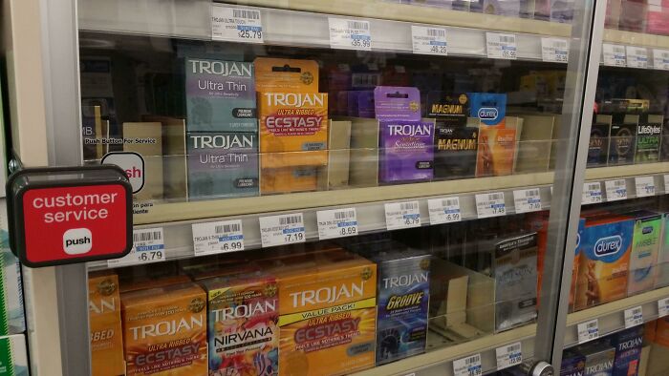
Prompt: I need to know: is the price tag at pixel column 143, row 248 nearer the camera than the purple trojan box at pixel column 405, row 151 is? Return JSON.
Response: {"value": true}

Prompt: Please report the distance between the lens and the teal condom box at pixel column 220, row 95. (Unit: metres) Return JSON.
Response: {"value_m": 0.856}

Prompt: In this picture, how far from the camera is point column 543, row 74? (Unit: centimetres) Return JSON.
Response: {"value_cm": 120.3}

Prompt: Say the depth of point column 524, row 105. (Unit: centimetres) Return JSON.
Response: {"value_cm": 120.2}

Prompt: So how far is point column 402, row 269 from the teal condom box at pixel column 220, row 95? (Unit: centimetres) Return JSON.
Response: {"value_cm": 31.3}

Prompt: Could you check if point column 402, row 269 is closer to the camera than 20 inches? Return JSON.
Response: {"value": false}

